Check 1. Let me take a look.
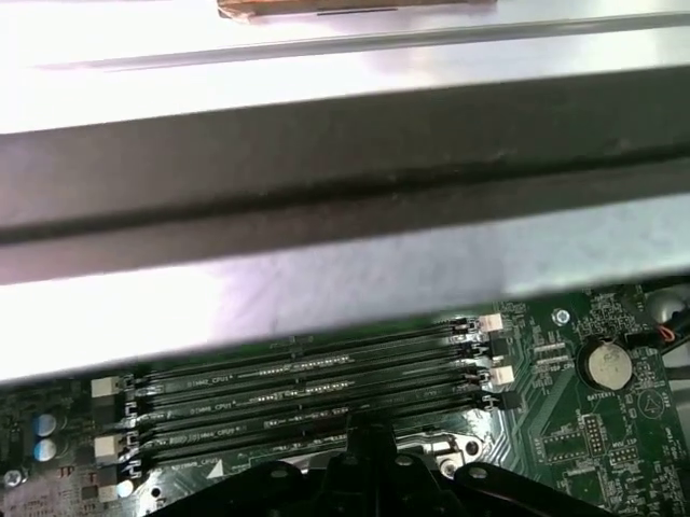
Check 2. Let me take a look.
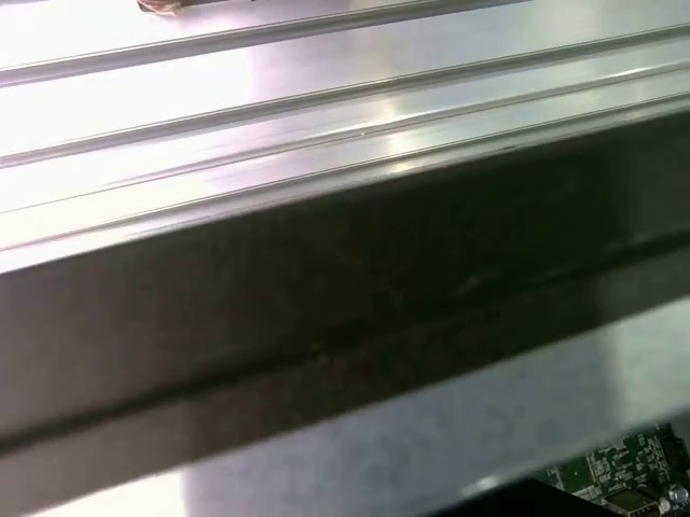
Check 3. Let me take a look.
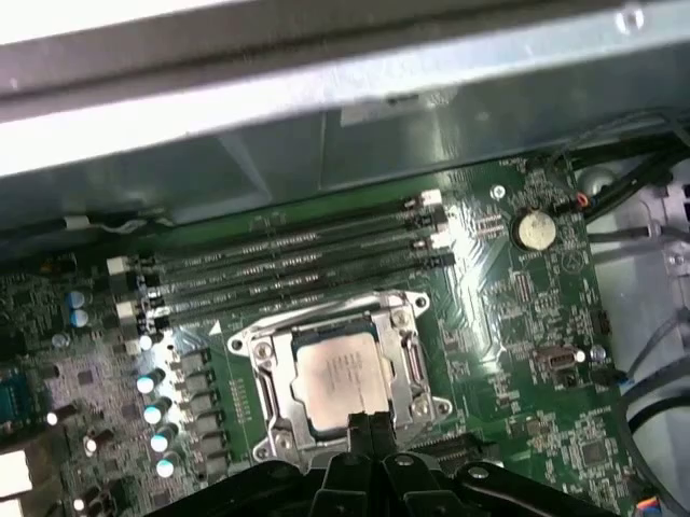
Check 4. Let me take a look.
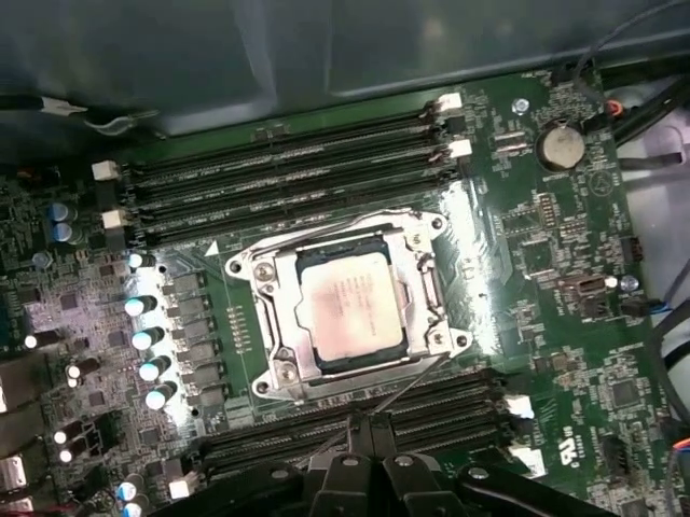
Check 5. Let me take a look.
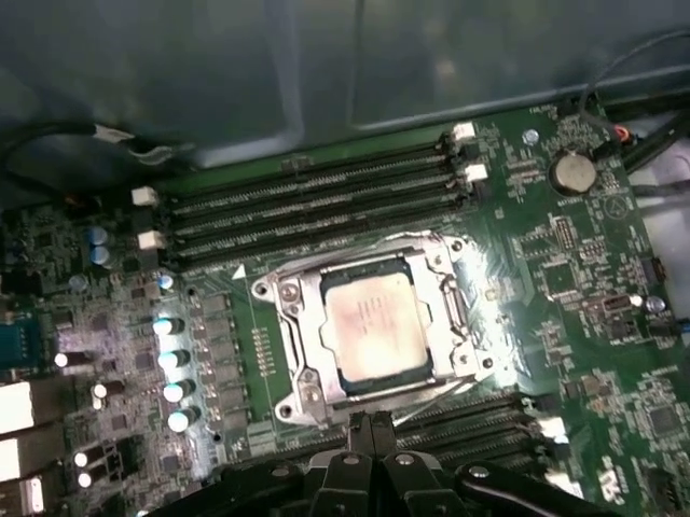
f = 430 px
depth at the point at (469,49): 6.3 inches
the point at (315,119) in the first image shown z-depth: 1.3 inches
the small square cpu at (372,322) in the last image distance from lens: 7.5 inches
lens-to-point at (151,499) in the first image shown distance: 6.4 inches
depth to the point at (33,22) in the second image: 7.6 inches
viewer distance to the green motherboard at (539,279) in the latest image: 8.0 inches
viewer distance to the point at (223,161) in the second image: 7.9 inches
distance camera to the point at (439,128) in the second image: 8.5 inches
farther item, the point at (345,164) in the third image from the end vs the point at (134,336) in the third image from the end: the point at (134,336) in the third image from the end
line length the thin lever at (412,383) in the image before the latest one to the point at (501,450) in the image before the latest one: 1.9 inches
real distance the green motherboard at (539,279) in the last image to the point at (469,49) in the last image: 4.3 inches
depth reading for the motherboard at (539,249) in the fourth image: 8.0 inches
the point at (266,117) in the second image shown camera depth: 8.0 inches
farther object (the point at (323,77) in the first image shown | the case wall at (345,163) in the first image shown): the point at (323,77) in the first image shown
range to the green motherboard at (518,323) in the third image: 8.7 inches
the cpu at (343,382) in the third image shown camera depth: 8.2 inches
